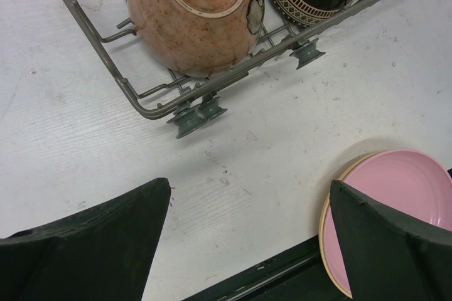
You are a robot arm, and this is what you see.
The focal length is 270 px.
To hold on to the part of the top pink plate seen at x=401, y=177 with a single half-width crop, which side should I cut away, left or right?

left

In a left-right mirrored copy of this photo, which side shows the top pink plate seen at x=401, y=177, left or right?

left

